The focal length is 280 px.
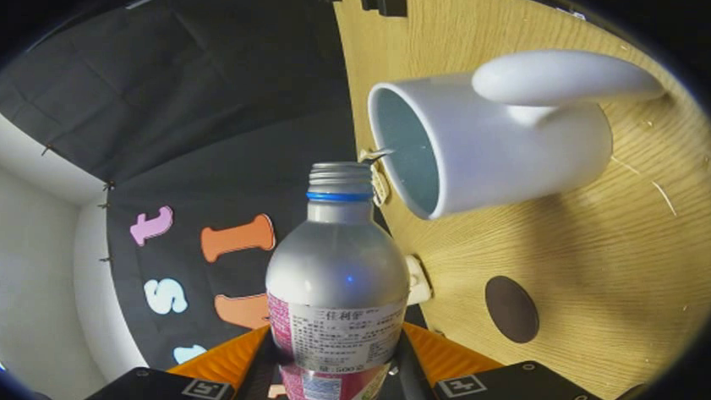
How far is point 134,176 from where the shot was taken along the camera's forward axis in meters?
0.929

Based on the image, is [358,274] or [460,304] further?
[460,304]

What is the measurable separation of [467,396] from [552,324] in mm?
167

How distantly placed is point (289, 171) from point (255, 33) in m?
0.558

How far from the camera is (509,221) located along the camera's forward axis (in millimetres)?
205

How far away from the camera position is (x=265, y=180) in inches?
37.13

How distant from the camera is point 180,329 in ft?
2.592

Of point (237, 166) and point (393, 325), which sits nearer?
point (393, 325)

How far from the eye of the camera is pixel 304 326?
9.4cm

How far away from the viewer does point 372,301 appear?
0.313 ft

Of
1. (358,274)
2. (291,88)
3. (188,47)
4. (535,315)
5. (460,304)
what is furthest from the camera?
(291,88)

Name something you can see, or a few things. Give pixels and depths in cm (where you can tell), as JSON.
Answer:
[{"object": "silver bottle", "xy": [337, 278], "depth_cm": 9.4}, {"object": "small dark round coaster", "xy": [511, 309], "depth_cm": 22.2}, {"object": "wooden table", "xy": [623, 253]}, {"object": "white cup", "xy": [488, 143], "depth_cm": 9.4}]

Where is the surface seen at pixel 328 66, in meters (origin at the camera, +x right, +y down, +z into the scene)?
(-0.067, -0.459, 0.733)

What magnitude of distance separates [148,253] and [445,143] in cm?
120.3

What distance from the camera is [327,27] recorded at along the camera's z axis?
0.585 metres

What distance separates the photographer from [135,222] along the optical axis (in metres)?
0.912

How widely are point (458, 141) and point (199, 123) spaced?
3.090 ft

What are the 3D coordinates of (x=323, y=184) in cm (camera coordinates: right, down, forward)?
(-1.2, -0.7, 10.7)
